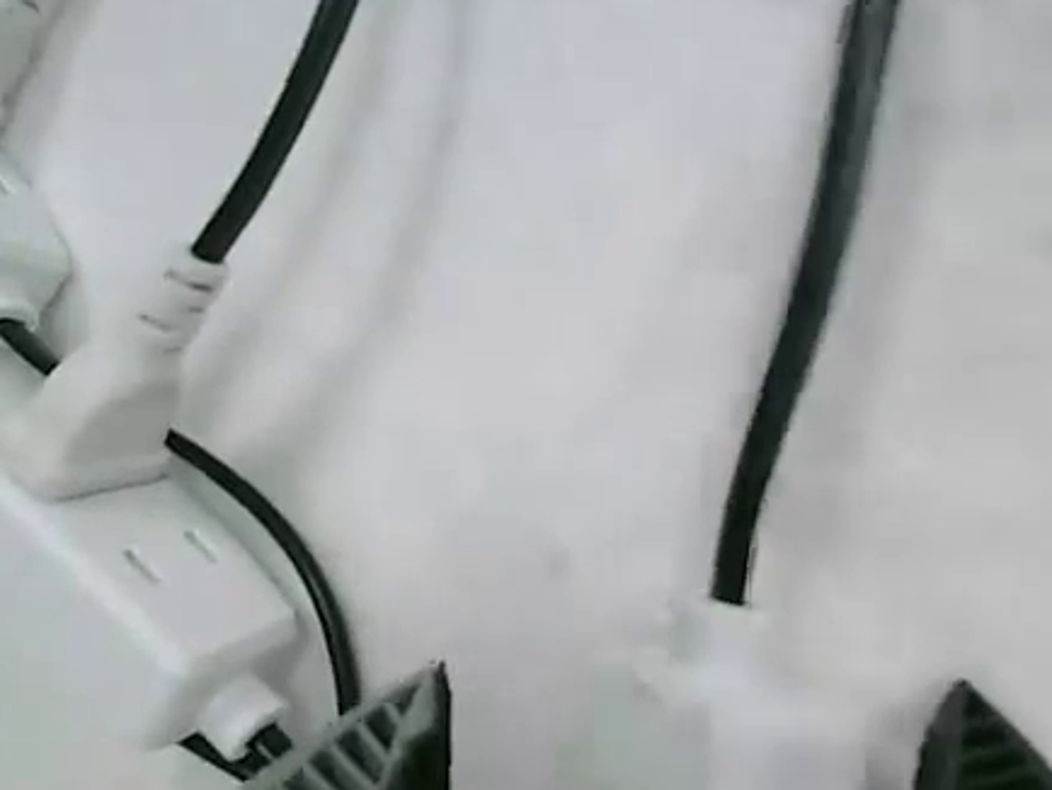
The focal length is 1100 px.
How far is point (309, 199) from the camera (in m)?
0.162
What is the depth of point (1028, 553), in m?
0.115
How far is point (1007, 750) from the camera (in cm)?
11.0
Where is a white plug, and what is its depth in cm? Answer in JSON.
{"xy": [119, 592], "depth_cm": 16.1}
